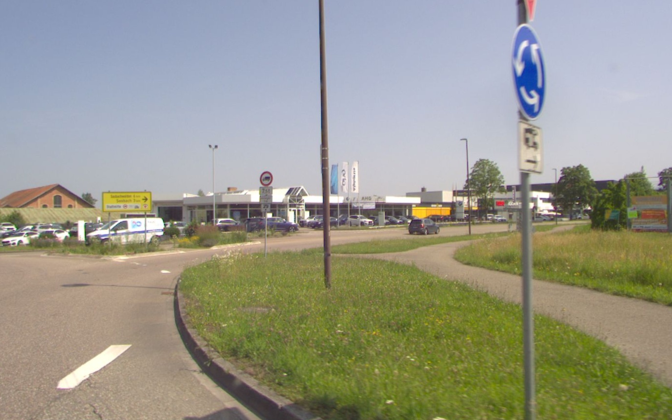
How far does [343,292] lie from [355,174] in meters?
50.2

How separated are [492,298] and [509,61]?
7004 millimetres

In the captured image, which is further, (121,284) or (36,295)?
(121,284)

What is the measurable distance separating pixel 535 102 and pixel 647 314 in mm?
6128

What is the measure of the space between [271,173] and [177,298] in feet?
34.4

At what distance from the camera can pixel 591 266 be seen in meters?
11.9

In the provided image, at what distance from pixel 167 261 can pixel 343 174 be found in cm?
4174

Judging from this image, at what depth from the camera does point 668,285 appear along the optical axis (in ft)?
31.9

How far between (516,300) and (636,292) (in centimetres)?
236

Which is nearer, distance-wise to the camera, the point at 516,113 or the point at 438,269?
the point at 516,113

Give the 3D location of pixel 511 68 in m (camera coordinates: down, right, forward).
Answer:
(-0.82, 1.06, 2.96)

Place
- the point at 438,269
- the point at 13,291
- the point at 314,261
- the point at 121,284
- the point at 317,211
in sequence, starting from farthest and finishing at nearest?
the point at 317,211
the point at 314,261
the point at 438,269
the point at 121,284
the point at 13,291

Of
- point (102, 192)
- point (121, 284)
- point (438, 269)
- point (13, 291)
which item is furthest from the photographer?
point (102, 192)

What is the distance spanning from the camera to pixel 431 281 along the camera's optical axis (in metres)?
10.4

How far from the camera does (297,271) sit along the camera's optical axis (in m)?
12.4

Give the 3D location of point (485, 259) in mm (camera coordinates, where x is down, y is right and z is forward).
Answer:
(1679, 5212, 17157)

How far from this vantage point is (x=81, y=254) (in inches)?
880

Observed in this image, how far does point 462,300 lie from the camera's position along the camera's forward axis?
354 inches

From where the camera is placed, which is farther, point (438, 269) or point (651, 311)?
point (438, 269)

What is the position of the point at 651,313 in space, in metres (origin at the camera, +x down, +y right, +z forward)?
(1.60, 5.05, 7.99)

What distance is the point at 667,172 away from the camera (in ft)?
118

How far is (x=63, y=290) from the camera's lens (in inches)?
393

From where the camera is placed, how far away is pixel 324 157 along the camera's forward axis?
10.2m
